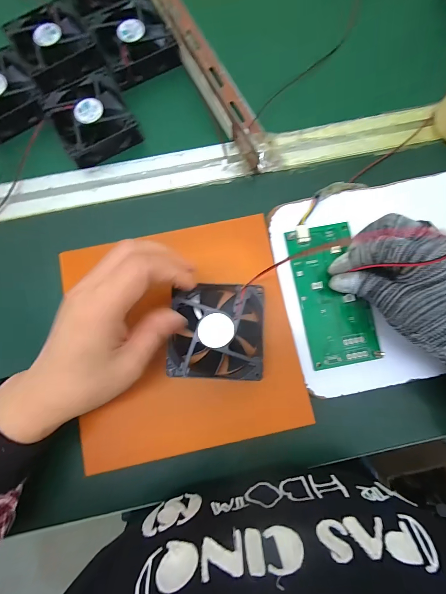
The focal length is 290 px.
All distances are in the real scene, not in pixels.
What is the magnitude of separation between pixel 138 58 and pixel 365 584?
0.482 m

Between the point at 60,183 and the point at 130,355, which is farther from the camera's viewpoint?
the point at 60,183

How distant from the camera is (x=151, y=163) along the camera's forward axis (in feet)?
1.041

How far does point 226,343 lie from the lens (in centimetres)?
24.0

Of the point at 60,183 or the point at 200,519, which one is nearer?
the point at 200,519

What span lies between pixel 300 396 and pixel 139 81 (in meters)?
0.383

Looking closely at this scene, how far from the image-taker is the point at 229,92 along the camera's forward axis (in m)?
0.332

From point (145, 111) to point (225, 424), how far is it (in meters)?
0.362

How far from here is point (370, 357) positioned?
10.59 inches

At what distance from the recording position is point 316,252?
0.920ft

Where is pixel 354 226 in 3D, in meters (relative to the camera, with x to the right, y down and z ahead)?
(0.130, -0.070, 0.286)

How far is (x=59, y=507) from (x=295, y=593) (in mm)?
216

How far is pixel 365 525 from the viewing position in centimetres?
18.7

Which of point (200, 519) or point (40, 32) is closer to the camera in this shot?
point (200, 519)

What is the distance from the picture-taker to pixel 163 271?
0.190 m

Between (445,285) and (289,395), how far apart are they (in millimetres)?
150

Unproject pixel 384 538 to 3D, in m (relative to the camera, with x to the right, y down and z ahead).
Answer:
(0.101, 0.151, 0.181)

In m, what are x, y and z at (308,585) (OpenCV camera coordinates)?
(0.048, 0.163, 0.163)

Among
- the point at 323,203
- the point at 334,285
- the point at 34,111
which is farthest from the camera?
the point at 34,111

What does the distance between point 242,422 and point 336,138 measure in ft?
1.038

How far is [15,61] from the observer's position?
0.318 metres

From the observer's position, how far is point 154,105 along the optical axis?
352mm

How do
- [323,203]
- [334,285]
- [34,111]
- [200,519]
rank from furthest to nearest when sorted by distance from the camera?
[34,111] → [323,203] → [334,285] → [200,519]
